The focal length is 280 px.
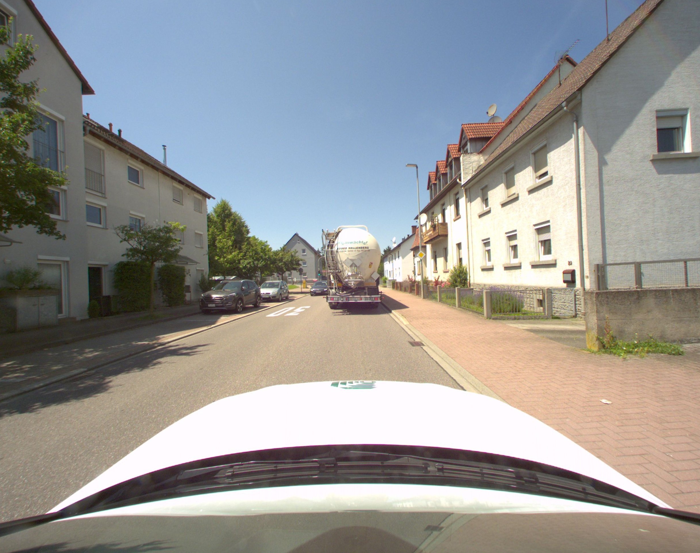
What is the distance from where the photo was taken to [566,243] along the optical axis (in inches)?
368

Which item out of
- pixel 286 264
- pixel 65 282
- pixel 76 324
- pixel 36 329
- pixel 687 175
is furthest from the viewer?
pixel 286 264

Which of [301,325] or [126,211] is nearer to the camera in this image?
[301,325]

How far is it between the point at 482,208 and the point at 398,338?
1156 centimetres

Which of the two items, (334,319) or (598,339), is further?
(334,319)

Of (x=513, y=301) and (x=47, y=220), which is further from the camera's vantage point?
(x=513, y=301)

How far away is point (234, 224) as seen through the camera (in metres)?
41.6

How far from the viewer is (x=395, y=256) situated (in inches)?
1867

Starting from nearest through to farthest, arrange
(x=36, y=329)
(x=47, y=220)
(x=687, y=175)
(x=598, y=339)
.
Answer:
(x=598, y=339) → (x=47, y=220) → (x=687, y=175) → (x=36, y=329)

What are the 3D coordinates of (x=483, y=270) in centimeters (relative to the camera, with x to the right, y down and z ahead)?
(743, -31, 1543)

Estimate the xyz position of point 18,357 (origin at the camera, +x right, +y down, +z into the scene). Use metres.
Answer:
(-7.30, 1.76, 6.10)

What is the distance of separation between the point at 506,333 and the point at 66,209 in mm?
16060

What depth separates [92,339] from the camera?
316 inches

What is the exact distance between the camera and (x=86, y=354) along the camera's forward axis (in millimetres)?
6320

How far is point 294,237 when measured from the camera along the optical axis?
68.1m

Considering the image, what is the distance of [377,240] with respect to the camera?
484 inches

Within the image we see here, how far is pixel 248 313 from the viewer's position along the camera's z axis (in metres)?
13.5

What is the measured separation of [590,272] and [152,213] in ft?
68.7

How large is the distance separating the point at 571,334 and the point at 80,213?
17.5 meters

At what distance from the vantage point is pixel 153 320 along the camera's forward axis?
1087 centimetres

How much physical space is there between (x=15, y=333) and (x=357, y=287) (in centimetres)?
1232

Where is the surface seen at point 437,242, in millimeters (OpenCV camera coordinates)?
(7384, -2847, 23348)

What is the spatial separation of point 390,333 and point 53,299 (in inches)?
456
